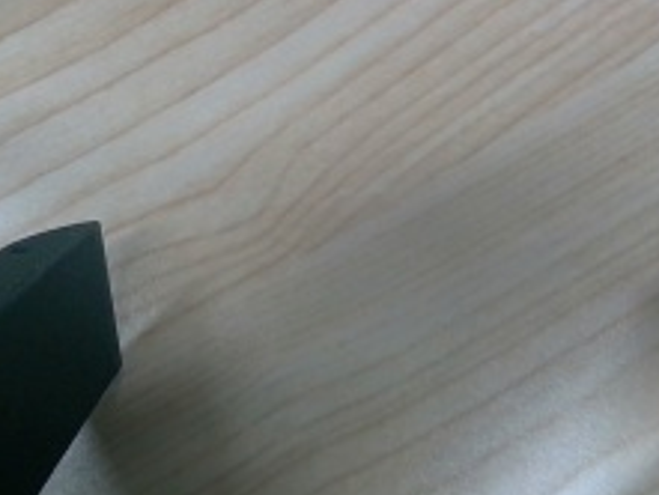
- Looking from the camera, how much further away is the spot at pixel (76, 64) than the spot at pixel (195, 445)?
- around 3.4 centimeters
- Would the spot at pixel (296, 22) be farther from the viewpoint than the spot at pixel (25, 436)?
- yes
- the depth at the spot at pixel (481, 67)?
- around 14.0 centimeters
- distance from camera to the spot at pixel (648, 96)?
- around 13.5 centimeters
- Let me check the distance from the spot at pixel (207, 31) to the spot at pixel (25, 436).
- around 10.1 centimeters
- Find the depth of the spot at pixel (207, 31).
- around 14.8 centimeters
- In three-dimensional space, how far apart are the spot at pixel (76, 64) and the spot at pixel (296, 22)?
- around 4.9 centimeters
